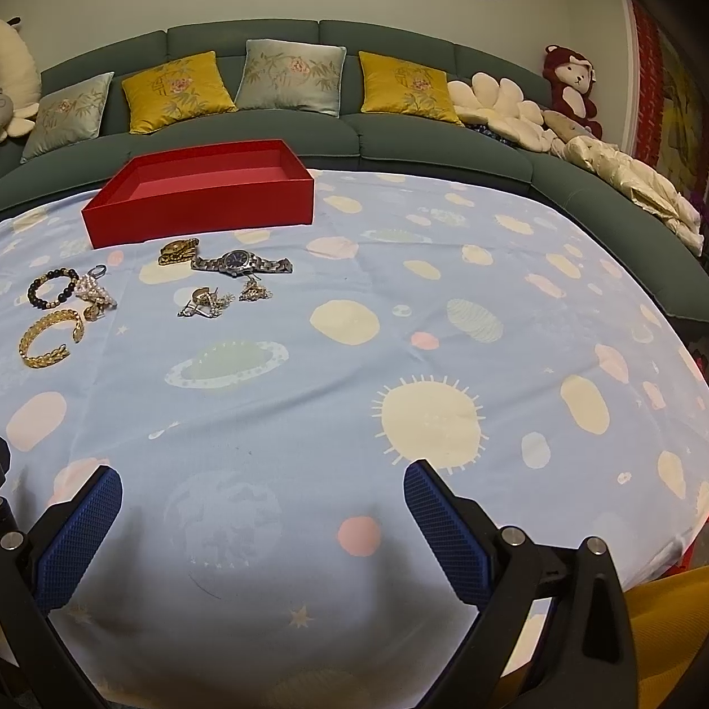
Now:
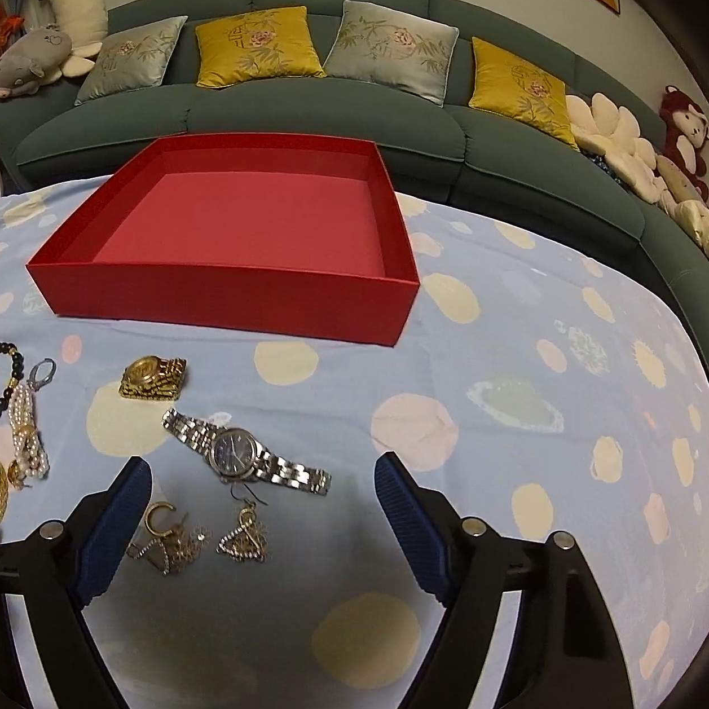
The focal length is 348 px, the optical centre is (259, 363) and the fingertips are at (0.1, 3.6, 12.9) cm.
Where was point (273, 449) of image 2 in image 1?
[257, 255]
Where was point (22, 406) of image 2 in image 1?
[88, 284]
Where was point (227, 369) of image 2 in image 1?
[220, 242]
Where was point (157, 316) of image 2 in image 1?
[170, 231]
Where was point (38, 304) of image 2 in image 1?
[74, 252]
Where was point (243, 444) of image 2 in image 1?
[241, 255]
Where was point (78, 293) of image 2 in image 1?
[116, 225]
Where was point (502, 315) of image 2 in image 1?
[378, 208]
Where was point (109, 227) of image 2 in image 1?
[129, 190]
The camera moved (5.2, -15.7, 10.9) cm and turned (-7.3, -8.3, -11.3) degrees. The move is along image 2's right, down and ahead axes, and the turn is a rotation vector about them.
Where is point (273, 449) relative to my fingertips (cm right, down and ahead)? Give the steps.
Same point in image 1: (257, 255)
Lens distortion: small
Corrected for the turn = (257, 255) rotated by (7.3, 8.3, 11.3) degrees = (336, 209)
Parallax in y = 209 - 449 = -240 px
Pixels from centre = 209 - 363 = -154 px
Depth = (focal length × move down - pixels from centre × move ahead) / parallax = (348 × (-15.7) - (-154) × 10.9) / (-240) = (-5463.6 - (-1678.6)) / (-240) = -3785 / (-240) = 15.8 cm
Right of the camera = (x - centre x) × depth / focal length = (273 - 259) × 15.8 / 348 = 0.6 cm
Down from the camera = (y - centre y) × depth / focal length = (449 - 363) × 15.8 / 348 = 3.9 cm
Offset = (right, down, depth) - fingertips = (0.6, 3.9, 15.8) - (0.1, 3.6, 12.9) = (0.5, 0.3, 2.9) cm
Between the fingers? no
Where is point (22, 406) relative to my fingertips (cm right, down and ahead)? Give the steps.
Same point in image 1: (88, 284)
Lens distortion: too large to triangulate
Estimated depth ≈ 17.2 cm
Right of the camera ≈ -14.2 cm
Down from the camera ≈ 2.6 cm
Offset = (right, down, depth) - fingertips = (-14.2, 2.6, 17.2) - (0.1, 3.6, 12.9) = (-14.3, -1.0, 4.3) cm
Between the fingers? no
